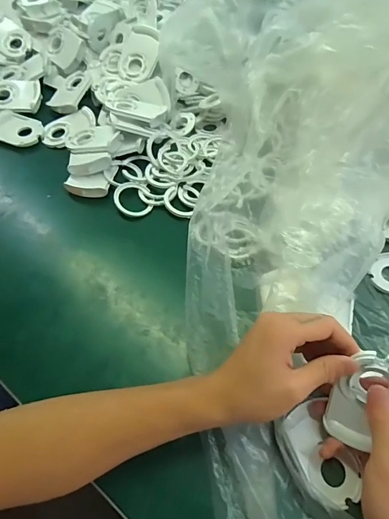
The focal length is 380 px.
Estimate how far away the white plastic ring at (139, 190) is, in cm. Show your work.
Opposite edges: (114, 204), (153, 205)
Real size: about 5.1 cm
Apparent size = sqrt((153 - 114)^2 + (205 - 204)^2) = 39 px
Depth = focal length * real size / apparent size = 380 * 5.1 / 39 = 49.7 cm
